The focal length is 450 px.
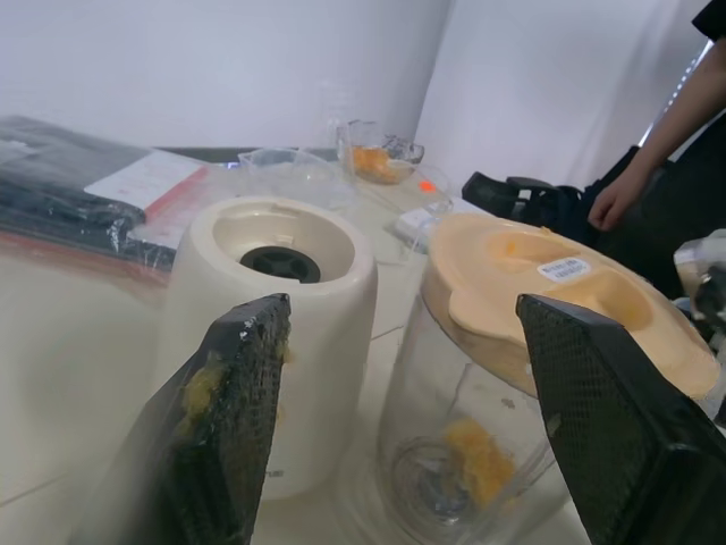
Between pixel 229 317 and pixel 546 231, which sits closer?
pixel 229 317

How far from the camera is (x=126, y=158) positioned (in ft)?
1.635

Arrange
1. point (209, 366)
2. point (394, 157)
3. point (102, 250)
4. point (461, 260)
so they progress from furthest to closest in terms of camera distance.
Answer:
point (394, 157) → point (102, 250) → point (461, 260) → point (209, 366)

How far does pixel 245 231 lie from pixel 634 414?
0.757ft

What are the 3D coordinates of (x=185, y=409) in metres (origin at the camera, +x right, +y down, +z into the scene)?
(-0.025, 0.019, 0.062)

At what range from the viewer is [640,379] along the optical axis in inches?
2.61

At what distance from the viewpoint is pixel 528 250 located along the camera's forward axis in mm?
249

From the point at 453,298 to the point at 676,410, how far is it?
127mm

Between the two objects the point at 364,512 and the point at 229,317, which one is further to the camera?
the point at 364,512

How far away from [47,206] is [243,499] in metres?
0.433

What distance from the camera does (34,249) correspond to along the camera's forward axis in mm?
408

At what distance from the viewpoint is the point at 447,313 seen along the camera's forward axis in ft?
0.620

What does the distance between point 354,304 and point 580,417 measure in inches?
6.15

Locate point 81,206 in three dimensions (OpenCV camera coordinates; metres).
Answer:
(-0.256, -0.060, 0.400)

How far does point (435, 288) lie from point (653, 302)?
0.347 ft

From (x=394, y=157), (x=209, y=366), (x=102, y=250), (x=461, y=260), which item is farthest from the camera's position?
(x=394, y=157)

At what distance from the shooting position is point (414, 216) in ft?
2.191

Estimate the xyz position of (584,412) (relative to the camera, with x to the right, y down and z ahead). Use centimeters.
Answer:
(3.7, 2.4, 7.4)

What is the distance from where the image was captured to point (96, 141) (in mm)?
520

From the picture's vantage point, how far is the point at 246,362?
0.242ft

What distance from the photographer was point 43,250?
0.410 metres

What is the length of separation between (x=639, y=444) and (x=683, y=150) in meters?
1.058

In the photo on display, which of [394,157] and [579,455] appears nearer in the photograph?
[579,455]
